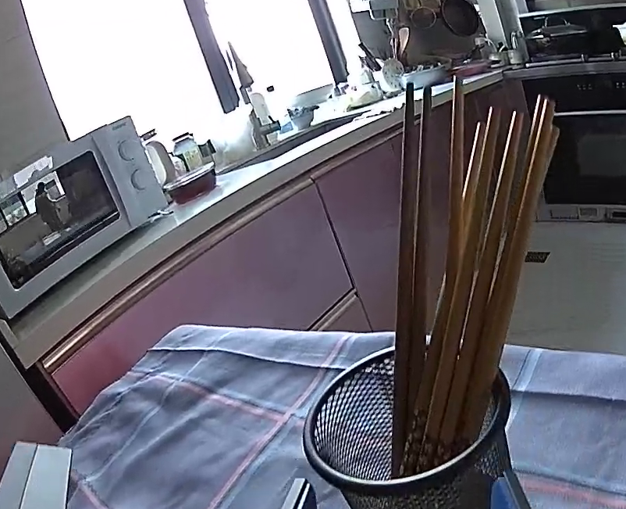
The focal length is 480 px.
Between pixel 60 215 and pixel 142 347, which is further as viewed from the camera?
pixel 60 215

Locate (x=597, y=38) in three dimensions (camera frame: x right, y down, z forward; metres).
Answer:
(1.261, -1.135, 1.858)

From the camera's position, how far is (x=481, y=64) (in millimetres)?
2159

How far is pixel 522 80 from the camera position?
2.00 metres

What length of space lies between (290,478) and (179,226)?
66.6 cm

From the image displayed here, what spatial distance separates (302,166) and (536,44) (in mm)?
1624

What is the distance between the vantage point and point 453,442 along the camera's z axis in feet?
0.62

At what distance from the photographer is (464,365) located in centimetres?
18.8

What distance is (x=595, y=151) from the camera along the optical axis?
192.5cm

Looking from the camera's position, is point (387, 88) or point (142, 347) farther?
point (387, 88)

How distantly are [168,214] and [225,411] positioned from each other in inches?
30.44

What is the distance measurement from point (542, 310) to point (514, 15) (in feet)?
5.83

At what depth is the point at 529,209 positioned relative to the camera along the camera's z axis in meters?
0.18

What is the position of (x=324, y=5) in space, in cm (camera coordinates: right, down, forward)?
(-0.1, -128.3, 221.8)

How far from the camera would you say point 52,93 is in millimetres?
1311

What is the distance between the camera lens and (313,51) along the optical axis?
7.399 feet

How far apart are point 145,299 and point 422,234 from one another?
70.2 cm

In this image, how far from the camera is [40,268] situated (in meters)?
0.89

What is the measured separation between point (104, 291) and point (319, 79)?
1814 millimetres

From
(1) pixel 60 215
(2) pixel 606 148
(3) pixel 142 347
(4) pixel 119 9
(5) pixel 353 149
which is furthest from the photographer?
(2) pixel 606 148

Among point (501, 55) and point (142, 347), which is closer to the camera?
point (142, 347)

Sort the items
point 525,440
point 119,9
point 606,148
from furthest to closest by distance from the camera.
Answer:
point 606,148 > point 119,9 > point 525,440

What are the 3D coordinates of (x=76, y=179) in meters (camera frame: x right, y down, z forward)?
(-0.506, -0.185, 0.937)
